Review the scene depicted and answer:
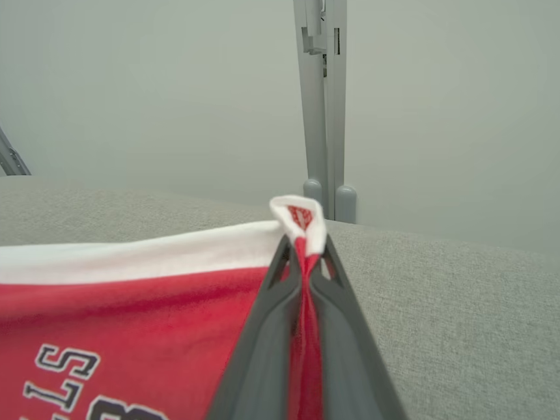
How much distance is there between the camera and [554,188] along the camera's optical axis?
1.453ft

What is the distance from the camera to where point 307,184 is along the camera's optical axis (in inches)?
24.90

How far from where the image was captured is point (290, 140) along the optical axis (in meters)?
0.60

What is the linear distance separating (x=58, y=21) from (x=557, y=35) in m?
0.85

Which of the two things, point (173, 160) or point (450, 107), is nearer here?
point (450, 107)

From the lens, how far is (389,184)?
555 millimetres

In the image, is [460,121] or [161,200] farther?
[460,121]

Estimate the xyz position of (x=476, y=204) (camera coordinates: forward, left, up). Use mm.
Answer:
(506, -319, 8)

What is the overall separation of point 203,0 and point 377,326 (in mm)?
549

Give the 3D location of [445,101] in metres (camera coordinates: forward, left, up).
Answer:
(0.443, -0.234, 0.153)

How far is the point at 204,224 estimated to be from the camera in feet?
1.10

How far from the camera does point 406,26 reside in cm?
41.5

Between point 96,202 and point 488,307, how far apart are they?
417 mm

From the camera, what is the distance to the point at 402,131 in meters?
0.49

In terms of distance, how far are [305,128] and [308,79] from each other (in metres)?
0.08

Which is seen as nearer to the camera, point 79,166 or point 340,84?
point 340,84

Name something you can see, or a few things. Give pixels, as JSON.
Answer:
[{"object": "white hem", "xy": [299, 218]}]

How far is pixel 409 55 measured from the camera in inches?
17.00
